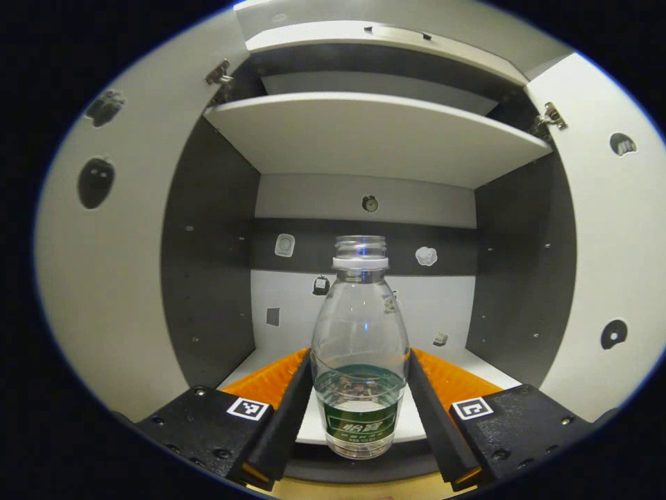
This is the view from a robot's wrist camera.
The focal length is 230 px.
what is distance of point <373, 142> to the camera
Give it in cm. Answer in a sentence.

The distance between the lens and point <373, 142> is 30.2 centimeters.

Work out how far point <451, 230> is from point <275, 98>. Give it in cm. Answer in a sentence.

Between point <451, 230> and point <275, 98>, the distance is 43.7 centimeters.

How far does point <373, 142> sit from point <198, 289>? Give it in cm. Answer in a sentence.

The 3D distance between point <198, 289> and point <373, 142> comes to 34.8 centimeters.

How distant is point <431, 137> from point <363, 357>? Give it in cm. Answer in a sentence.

As the crow flies, point <363, 357> to point <431, 137> is 32.2 centimeters.

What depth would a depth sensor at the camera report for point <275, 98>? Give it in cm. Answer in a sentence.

The z-distance from the camera to point <275, 98> is 20.2 centimeters.

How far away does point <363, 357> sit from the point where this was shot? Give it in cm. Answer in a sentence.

Relative to the camera, point <363, 357> sits at a depth of 10.2 centimeters.

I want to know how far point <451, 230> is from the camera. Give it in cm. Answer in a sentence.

Point <451, 230> lies at roughly 43.5 centimeters from the camera.

